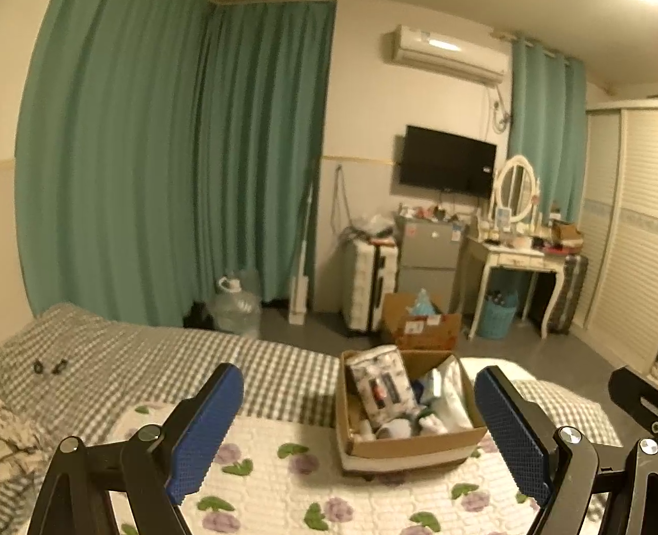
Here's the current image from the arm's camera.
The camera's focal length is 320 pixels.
- Which of the grey checked sheet at (154, 358) and the floral pouch at (382, 386) is at the greater distance from the camera?
- the grey checked sheet
- Estimate the distance from the camera to the cardboard box at (413, 445). A rough figure will do.
- 0.36 m
- The surface at (280, 444) nearer to the lens than the surface at (151, 216)?
- yes
- How far into the scene is the surface at (563, 63), counting from the camera? A rough figure will do.
- 1.71 m
